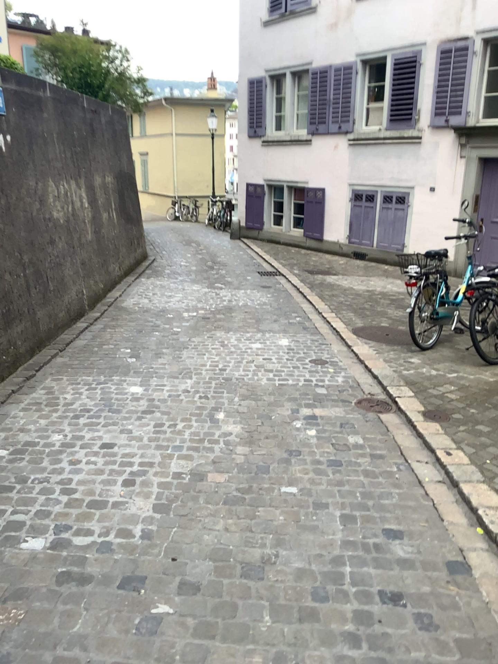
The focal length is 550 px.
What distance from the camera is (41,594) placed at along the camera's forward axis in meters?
2.03

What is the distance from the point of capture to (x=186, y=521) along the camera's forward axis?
2.52 metres

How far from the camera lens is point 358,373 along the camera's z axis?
4.60 meters

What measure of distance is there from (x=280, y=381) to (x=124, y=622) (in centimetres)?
262

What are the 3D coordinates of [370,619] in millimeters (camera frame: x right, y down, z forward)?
(447, 1073, 1982)

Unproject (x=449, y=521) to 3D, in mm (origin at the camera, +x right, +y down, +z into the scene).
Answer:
(970, 950, 2633)

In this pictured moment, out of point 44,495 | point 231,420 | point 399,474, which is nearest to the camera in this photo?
point 44,495

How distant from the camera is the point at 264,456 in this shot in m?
3.16

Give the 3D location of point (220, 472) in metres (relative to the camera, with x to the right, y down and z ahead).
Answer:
(-0.15, 0.80, 2.96)

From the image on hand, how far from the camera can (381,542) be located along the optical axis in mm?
2439

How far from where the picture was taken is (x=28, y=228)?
4.75 metres

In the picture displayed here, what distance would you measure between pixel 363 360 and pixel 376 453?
173 centimetres

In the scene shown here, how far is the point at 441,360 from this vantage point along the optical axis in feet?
16.0

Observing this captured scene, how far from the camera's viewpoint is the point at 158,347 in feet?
16.1

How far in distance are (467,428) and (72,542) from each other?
2486mm

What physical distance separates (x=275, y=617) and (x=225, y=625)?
0.18 meters

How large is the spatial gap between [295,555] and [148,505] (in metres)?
0.75

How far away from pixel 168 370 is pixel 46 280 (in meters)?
1.48

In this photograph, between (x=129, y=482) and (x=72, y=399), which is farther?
(x=72, y=399)

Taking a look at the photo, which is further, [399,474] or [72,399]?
[72,399]

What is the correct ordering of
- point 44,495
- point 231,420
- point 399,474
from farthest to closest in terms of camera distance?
point 231,420 → point 399,474 → point 44,495

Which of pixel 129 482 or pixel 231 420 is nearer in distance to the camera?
pixel 129 482

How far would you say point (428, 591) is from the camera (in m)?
2.14
